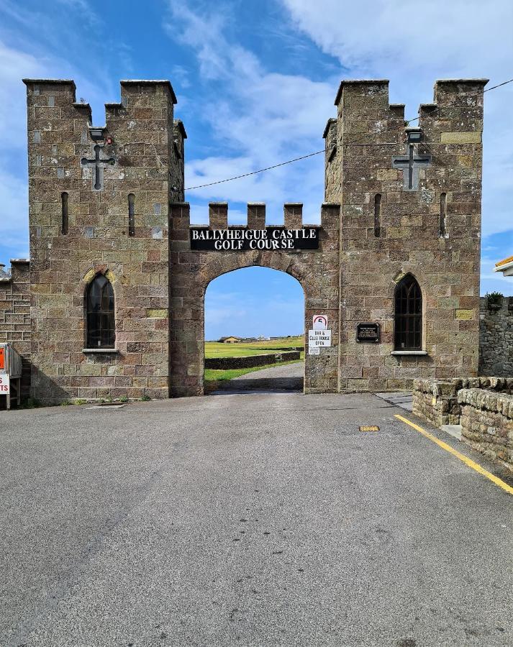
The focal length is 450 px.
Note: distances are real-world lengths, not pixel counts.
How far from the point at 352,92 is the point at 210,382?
10608mm

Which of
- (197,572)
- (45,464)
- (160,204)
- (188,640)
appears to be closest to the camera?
(188,640)

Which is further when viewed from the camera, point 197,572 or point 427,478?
point 427,478

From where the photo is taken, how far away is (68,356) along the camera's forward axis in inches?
527

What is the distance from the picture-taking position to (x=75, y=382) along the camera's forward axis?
44.0 ft

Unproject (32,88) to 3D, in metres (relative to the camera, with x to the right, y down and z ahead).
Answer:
(-6.58, -6.91, 13.35)

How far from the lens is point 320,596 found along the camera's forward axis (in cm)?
336

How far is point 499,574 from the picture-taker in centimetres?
364

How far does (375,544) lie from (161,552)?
194 centimetres

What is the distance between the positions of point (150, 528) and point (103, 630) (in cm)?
148

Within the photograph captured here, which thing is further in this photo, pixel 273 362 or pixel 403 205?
pixel 273 362

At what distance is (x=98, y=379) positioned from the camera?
527 inches

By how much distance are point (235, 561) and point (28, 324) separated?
1184cm

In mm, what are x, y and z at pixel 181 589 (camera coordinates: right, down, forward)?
(-572, 2039, 3471)

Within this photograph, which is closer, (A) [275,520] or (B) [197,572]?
(B) [197,572]

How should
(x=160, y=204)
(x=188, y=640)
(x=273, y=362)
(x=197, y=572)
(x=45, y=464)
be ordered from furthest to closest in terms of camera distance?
(x=273, y=362)
(x=160, y=204)
(x=45, y=464)
(x=197, y=572)
(x=188, y=640)

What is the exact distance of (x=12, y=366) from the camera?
42.1ft

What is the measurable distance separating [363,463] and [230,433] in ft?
9.66

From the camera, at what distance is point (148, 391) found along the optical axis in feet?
44.0

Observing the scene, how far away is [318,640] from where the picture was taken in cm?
292

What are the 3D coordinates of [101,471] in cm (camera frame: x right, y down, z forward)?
(-220, 210, 641)

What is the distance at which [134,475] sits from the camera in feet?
20.4

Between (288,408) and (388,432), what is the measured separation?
3.30m
